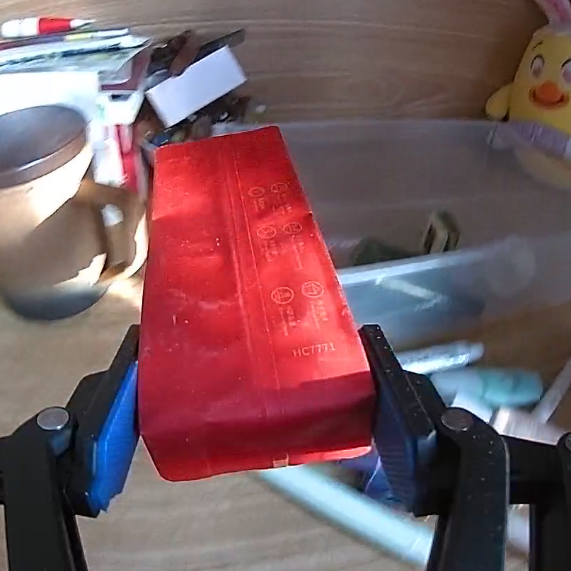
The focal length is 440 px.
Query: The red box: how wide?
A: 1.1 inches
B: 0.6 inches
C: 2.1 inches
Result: C
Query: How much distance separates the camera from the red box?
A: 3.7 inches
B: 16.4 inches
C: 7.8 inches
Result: A
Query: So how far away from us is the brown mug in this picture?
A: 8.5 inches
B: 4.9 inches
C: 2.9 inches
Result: A
